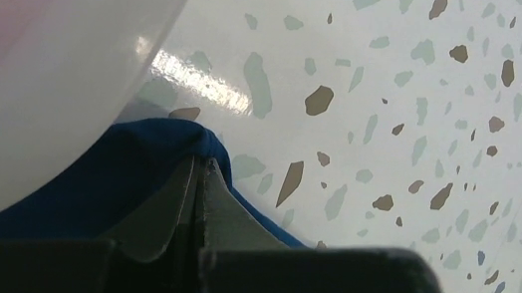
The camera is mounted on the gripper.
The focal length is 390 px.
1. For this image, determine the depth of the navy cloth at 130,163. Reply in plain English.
The distance between the camera and the navy cloth at 130,163 comes out to 15.7 cm.
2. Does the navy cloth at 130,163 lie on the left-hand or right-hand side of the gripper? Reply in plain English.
Compared with the jaws, the navy cloth at 130,163 is off to the left.
